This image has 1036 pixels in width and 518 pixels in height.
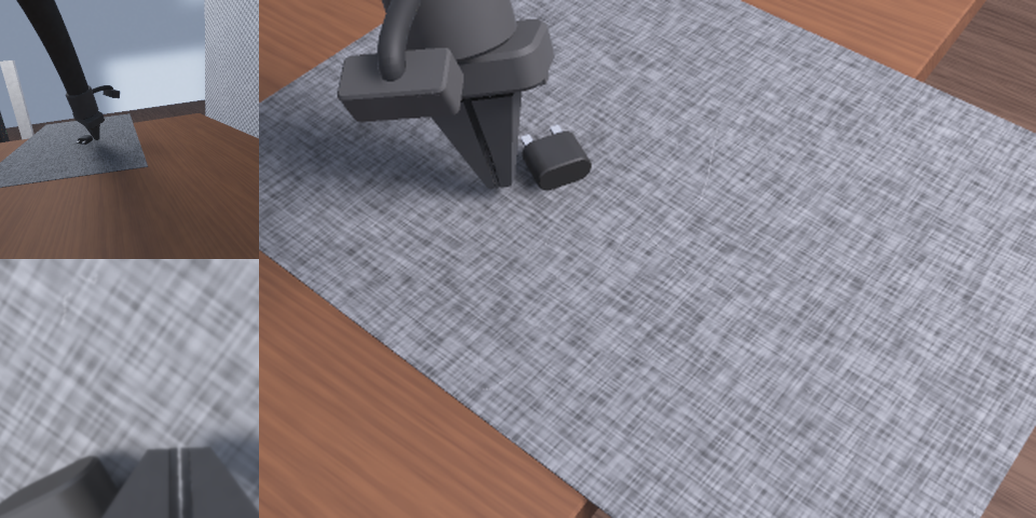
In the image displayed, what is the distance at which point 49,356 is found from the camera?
0.498 feet

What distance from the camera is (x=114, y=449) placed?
155 millimetres

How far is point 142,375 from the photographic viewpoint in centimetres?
14.6

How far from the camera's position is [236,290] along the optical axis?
132 millimetres

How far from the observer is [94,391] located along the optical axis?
0.496ft

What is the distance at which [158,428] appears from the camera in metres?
0.149

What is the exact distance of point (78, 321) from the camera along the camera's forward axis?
5.75 inches

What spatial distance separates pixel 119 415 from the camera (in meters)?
0.151

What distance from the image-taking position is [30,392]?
157mm
